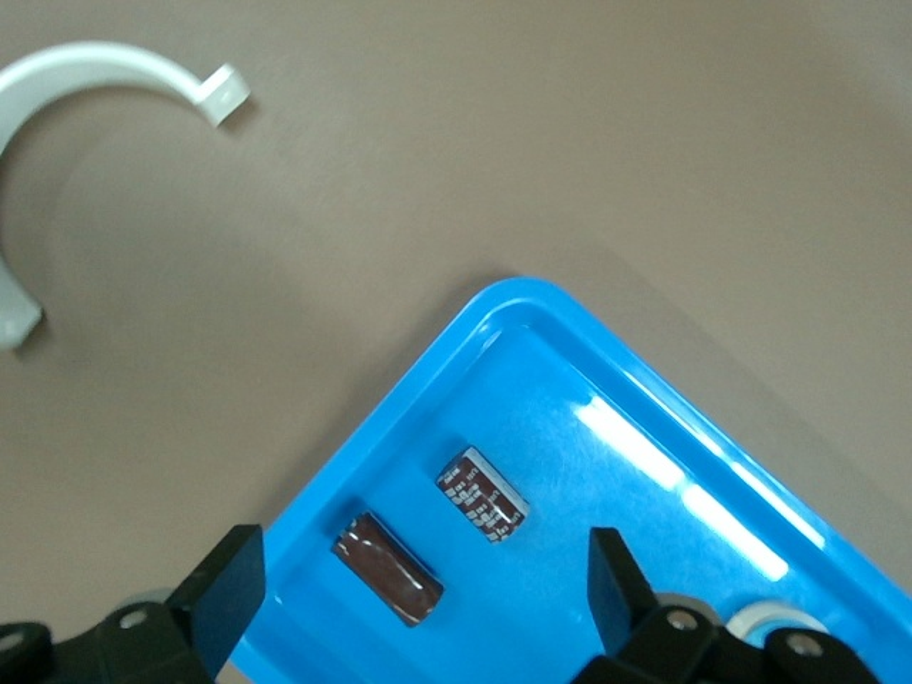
Prompt: Longest side of the dark brown capacitor at [365, 547] — how long? Measure in centimetres.
Response: 6.1

Prompt: How wide does the dark brown capacitor at [365, 547] measure? Measure in centimetres.
Response: 2.5

Prompt: Estimate the distance from the camera to the dark brown capacitor at [365, 547]. Measure in centimetres.
Response: 28.7

